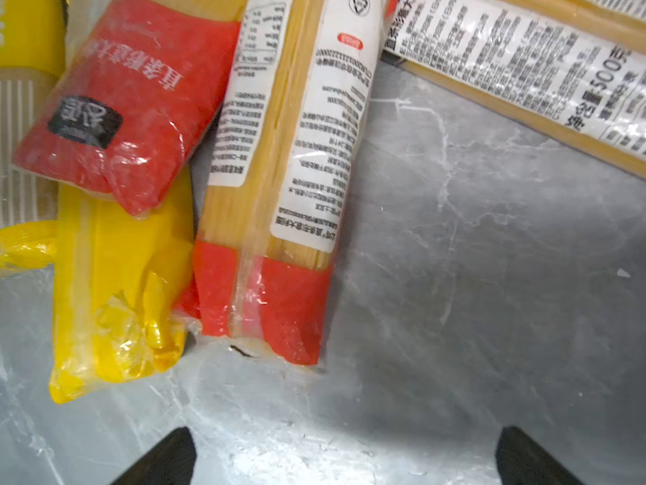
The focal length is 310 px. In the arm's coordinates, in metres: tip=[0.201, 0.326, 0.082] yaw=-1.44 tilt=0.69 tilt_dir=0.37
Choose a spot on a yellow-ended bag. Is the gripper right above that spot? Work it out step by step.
Yellow-ended bag: pixel (9, 58)
Spot straight below the gripper: (365, 395)
Offset right in the image ≈ -0.230 m
Offset up in the image ≈ 0.197 m
Image right, in the arm's axes = (cos(yaw), sin(yaw)) = (cos(-1.44), sin(-1.44)) = (0.130, -0.991)
Image up, in the arm's axes = (-sin(yaw), cos(yaw)) = (0.991, 0.130)
Move = offset right × image right + offset up × image up = -0.230 × (0.130, -0.991) + 0.197 × (0.991, 0.130) = (0.165, 0.254) m
Target = tip + move = (0.201, 0.326) + (0.165, 0.254) = (0.366, 0.580) m
Length of the move = √(0.165² + 0.254²) = 0.303 m
Lined up (within 0.02 m)? 0.303 ≥ 0.02, so no
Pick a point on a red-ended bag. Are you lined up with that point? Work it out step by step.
Red-ended bag: pixel (128, 111)
Spot straight below the gripper: (365, 395)
Offset right in the image ≈ -0.108 m
Offset up in the image ≈ 0.130 m
Image right, in the arm's axes = (cos(yaw), sin(yaw)) = (cos(-1.44), sin(-1.44)) = (0.130, -0.991)
Image up, in the arm's axes = (-sin(yaw), cos(yaw)) = (0.991, 0.130)
Move = offset right × image right + offset up × image up = -0.108 × (0.130, -0.991) + 0.130 × (0.991, 0.130) = (0.115, 0.124) m
Target = tip + move = (0.201, 0.326) + (0.115, 0.124) = (0.316, 0.450) m
Length of the move = √(0.115² + 0.124²) = 0.169 m
Lined up (within 0.02 m)? 0.169 ≥ 0.02, so no
